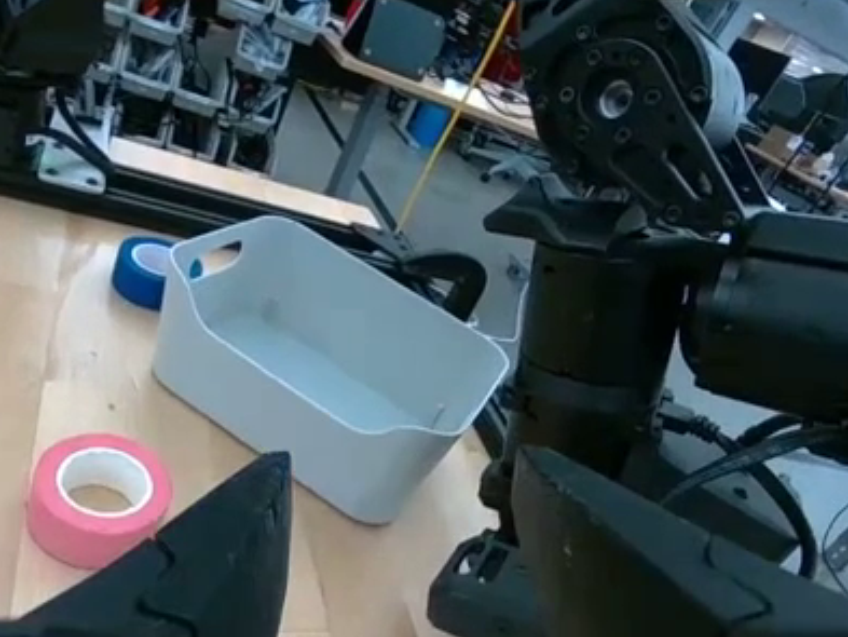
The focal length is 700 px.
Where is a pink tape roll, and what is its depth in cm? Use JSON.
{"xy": [83, 534], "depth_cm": 29.7}
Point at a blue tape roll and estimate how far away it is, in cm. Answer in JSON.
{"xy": [141, 264], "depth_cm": 48.2}
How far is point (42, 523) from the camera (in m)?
0.302
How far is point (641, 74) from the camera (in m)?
0.220
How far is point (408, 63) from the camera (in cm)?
208.2
